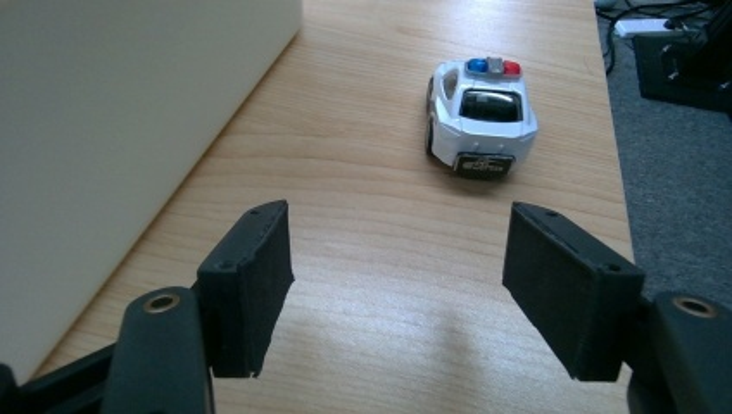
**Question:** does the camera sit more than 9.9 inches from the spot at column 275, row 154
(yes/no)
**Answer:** no

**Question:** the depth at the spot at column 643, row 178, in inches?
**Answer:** about 39.0 inches

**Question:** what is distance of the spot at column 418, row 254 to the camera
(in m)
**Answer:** about 0.145 metres

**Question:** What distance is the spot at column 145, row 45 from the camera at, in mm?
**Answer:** about 120 millimetres

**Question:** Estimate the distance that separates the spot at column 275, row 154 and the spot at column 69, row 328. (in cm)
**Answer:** about 10.0 centimetres

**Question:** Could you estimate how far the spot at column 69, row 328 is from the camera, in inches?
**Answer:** about 5.1 inches

